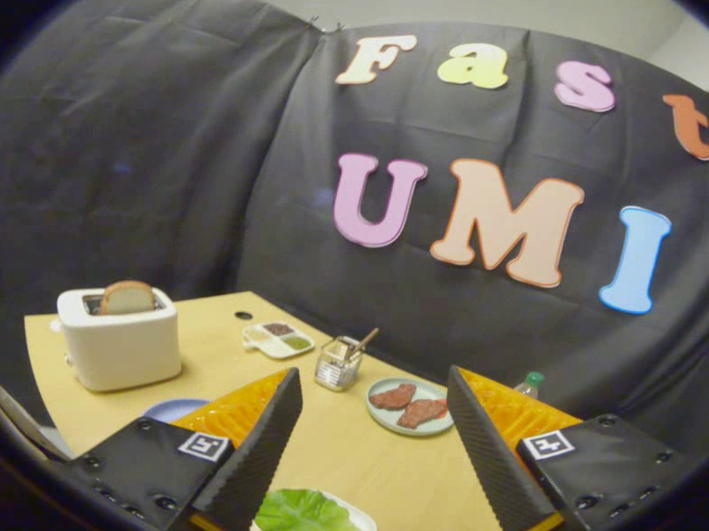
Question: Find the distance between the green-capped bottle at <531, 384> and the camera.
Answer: 14.9 inches

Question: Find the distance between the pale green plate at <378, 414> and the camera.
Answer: 20.0 inches

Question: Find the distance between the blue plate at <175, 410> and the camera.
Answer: 14.4 inches

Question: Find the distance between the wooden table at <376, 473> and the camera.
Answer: 14.6 inches

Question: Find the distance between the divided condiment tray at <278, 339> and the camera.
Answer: 29.2 inches

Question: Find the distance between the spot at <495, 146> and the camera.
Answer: 26.3 inches

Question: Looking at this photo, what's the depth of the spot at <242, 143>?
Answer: 38.5 inches

